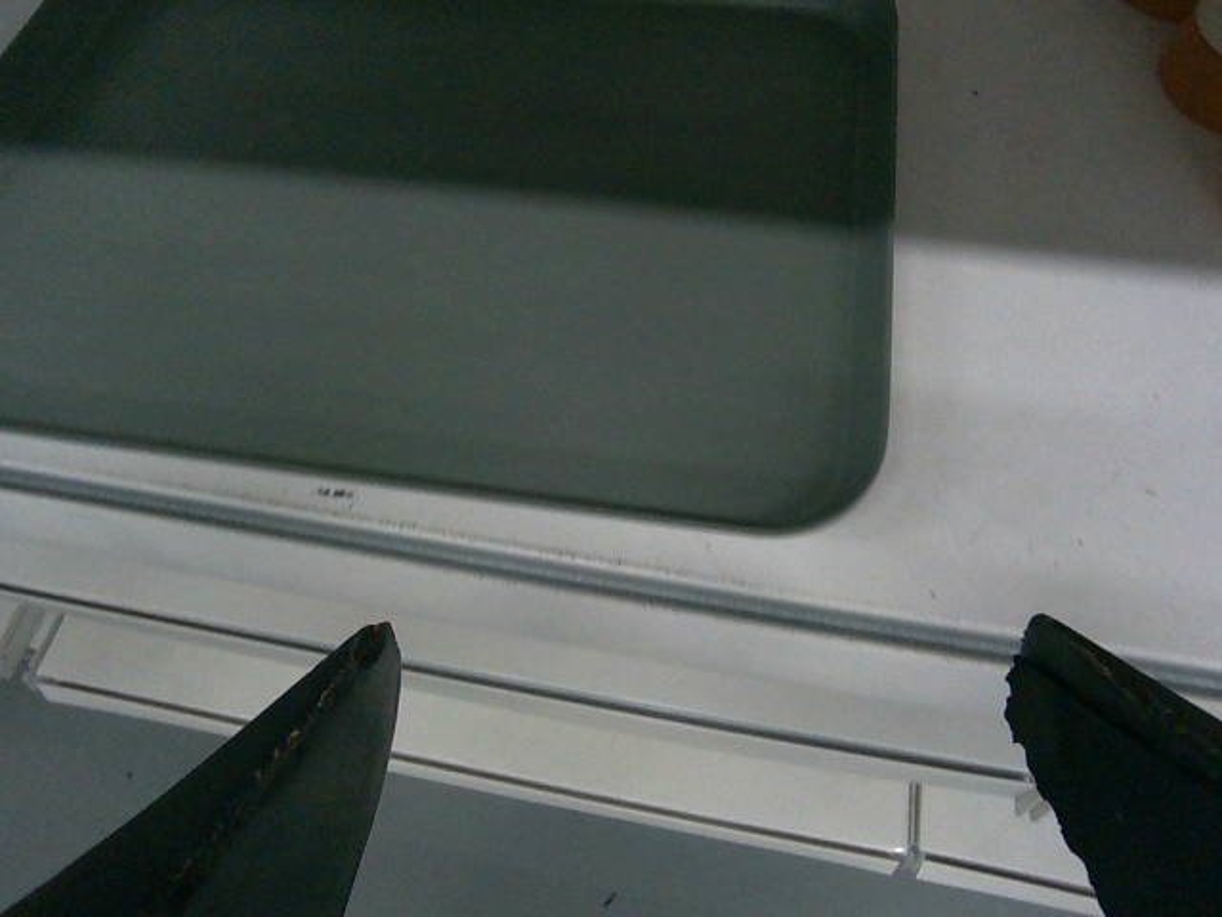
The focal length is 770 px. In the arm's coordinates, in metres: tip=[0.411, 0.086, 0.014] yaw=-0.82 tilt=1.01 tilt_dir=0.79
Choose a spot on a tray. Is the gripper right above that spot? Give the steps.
Tray: at (442, 289)
Going straight down, the gripper lands at: (686, 748)
Gap right in the picture: about -0.079 m
Gap up in the picture: about 0.145 m
Picture right, in the arm's axes = (cos(yaw), sin(yaw)) = (cos(-0.82), sin(-0.82)) = (0.682, -0.731)
Picture up, in the arm's axes = (-sin(yaw), cos(yaw)) = (0.731, 0.682)
Move = gap right * picture right + gap up * picture up = -0.079 * (0.682, -0.731) + 0.145 * (0.731, 0.682) = (0.052, 0.157) m
New position = tip + move = (0.411, 0.086) + (0.052, 0.157) = (0.463, 0.243) m
Length of the move = sqrt(0.052^2 + 0.157^2) = 0.165 m
Lined up (within 0.02 m)? 0.165 >= 0.02, so no
